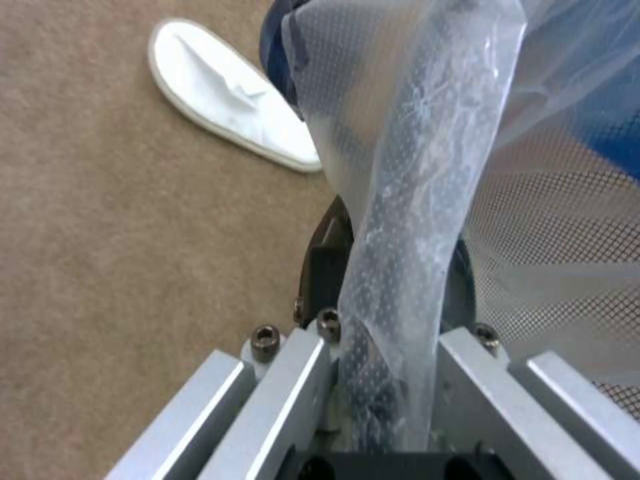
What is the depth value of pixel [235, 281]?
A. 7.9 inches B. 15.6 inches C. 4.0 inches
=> B
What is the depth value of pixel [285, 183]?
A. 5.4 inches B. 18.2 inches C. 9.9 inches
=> B
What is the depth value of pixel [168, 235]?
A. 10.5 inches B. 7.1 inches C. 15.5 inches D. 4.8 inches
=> C
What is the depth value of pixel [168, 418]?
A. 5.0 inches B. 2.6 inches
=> B
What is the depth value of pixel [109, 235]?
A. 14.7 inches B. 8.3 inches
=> A
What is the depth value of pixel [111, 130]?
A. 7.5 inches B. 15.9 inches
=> B
